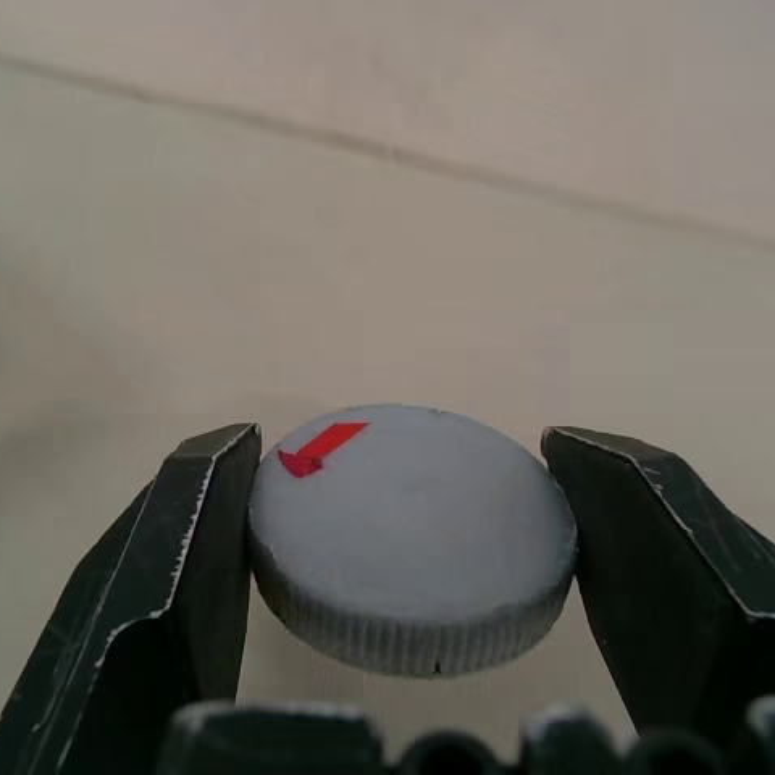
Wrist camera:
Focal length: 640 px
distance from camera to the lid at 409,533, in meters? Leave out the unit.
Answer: 0.082
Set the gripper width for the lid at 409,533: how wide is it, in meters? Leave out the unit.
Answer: 0.043
